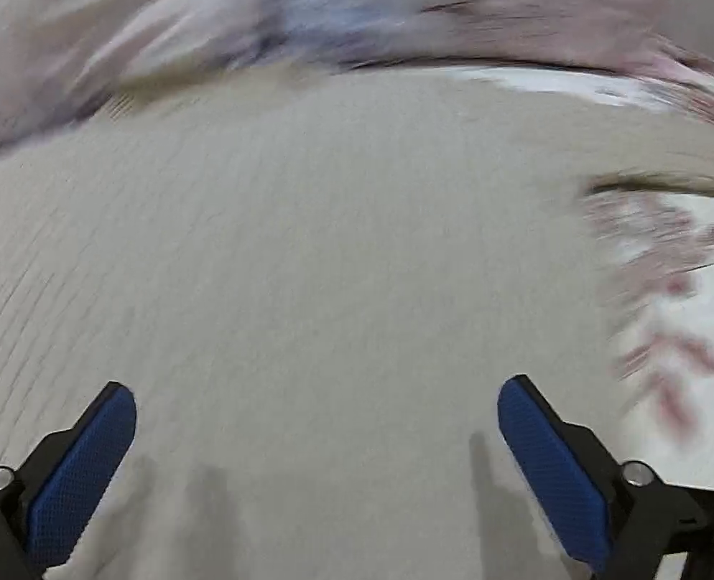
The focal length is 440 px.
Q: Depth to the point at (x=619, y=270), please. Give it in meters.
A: roughly 0.193 m
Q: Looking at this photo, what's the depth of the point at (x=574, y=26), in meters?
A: roughly 0.335 m
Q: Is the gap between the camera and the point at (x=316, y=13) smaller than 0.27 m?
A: no
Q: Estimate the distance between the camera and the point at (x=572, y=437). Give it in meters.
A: roughly 0.083 m
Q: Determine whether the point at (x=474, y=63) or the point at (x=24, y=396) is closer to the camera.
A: the point at (x=24, y=396)
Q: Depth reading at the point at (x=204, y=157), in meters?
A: roughly 0.294 m
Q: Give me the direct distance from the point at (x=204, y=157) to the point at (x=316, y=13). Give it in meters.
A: roughly 0.194 m
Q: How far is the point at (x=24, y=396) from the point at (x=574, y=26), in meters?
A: roughly 0.508 m
